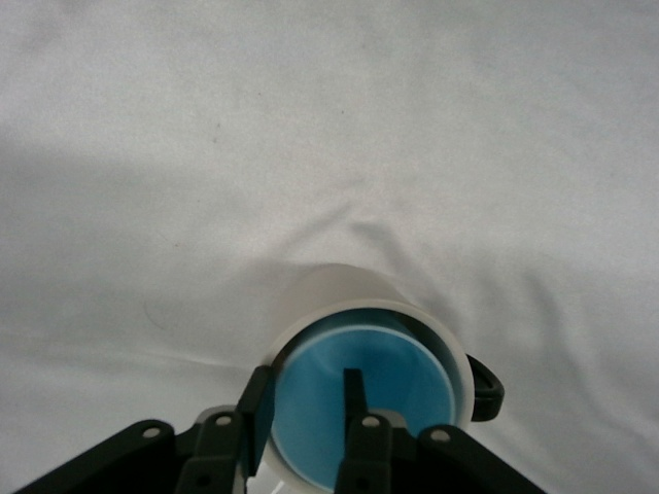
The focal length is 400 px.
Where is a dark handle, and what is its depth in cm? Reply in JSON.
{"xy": [490, 391], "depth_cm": 21.1}
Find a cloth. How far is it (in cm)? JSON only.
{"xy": [202, 151], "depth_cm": 22.0}
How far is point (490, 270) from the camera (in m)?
0.248
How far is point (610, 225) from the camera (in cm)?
25.0
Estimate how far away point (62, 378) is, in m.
0.233
